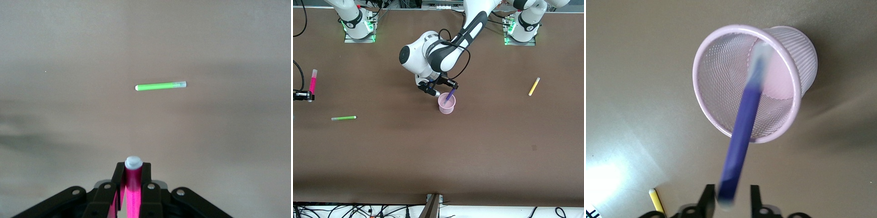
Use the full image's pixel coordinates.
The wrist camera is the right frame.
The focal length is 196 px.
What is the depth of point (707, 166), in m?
0.37
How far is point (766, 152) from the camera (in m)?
0.29
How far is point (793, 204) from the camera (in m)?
0.30
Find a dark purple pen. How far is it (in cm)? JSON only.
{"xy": [742, 135], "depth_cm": 14.1}
